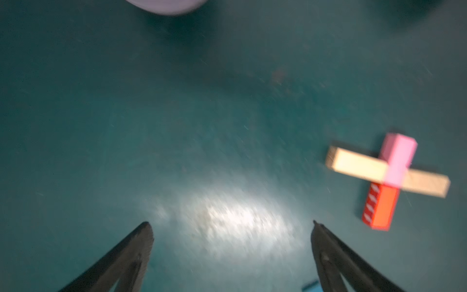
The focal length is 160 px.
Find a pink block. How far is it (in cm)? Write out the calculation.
Location: (399, 145)
Edge pixels: (387, 184), (402, 135)
Size in pixels = √((402 - 387)² + (184 - 135)²) = 51 px
Actual size ≈ 6.1 cm
Depth = focal length · actual size / size in pixels = 160 · 6.1 / 51 = 19.1 cm
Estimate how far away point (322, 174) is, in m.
0.214
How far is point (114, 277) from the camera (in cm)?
6.6
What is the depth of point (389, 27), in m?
0.198
